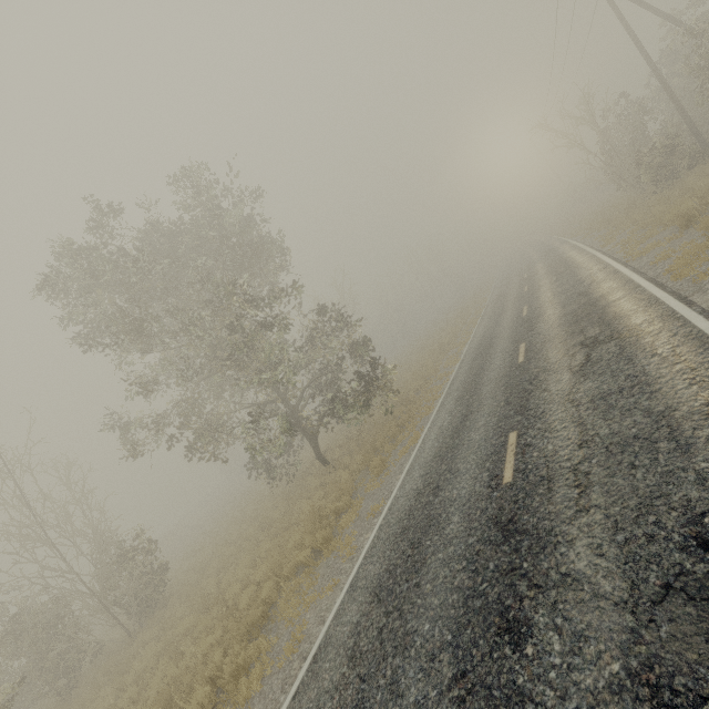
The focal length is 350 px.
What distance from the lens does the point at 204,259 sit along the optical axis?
13656 mm

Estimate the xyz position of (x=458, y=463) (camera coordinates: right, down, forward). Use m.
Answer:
(2.34, 2.47, 8.02)

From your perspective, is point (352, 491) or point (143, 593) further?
point (143, 593)

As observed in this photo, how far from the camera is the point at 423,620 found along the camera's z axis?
477cm

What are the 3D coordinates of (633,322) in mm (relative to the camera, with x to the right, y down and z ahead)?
(6386, -724, 8125)

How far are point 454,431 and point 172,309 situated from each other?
11.3 m

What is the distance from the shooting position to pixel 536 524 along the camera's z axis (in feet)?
15.9

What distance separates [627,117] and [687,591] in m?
28.9

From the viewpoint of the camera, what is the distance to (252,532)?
16.5 m

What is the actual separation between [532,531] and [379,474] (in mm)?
7448

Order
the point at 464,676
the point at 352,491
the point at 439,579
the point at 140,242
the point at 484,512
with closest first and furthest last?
the point at 464,676 → the point at 439,579 → the point at 484,512 → the point at 352,491 → the point at 140,242

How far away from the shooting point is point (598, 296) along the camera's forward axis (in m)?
11.3

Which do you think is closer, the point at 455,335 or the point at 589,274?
the point at 589,274

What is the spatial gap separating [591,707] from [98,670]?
19.6 metres

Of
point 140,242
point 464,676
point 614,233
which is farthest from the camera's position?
point 614,233

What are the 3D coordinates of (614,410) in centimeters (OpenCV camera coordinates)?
(427, 92, 583)

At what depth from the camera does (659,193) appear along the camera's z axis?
58.7 feet

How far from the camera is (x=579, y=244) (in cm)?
2252

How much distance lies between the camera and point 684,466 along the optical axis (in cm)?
411

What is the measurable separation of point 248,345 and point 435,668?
9788 millimetres

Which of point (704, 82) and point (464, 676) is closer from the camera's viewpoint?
point (464, 676)

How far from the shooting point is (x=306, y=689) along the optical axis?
5348mm

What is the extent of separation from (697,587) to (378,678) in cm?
368
